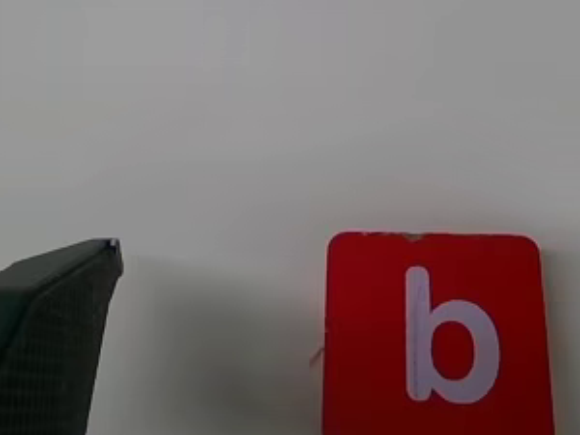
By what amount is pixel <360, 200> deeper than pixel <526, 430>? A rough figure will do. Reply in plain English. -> Close to 2 cm.
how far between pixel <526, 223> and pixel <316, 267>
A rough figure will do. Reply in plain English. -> It's about 3 cm.
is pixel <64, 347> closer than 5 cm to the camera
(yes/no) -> No.
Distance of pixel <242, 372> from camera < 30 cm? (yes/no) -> Yes.
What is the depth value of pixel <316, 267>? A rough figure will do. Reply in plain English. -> Somewhere near 12 cm.
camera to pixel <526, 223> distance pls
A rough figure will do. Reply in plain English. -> Maybe 11 cm.
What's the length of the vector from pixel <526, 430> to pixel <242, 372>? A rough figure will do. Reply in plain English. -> About 4 cm, straight-line.
